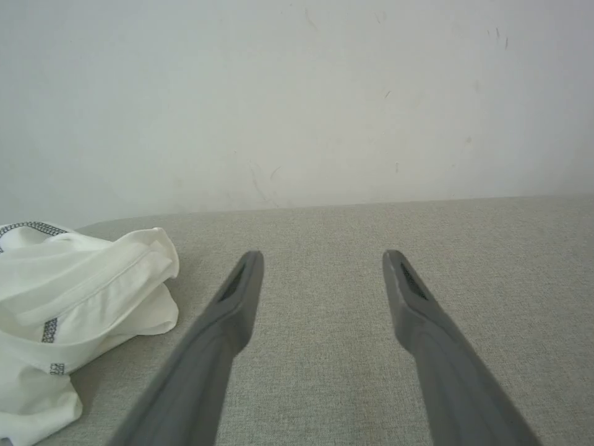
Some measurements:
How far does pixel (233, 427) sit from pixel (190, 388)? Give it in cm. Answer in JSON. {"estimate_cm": 16.7}
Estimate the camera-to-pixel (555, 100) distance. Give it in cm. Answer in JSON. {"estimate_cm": 46.2}
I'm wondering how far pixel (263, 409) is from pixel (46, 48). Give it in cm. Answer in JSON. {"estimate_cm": 59.7}
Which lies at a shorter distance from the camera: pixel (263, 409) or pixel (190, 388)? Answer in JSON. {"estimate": "pixel (190, 388)"}
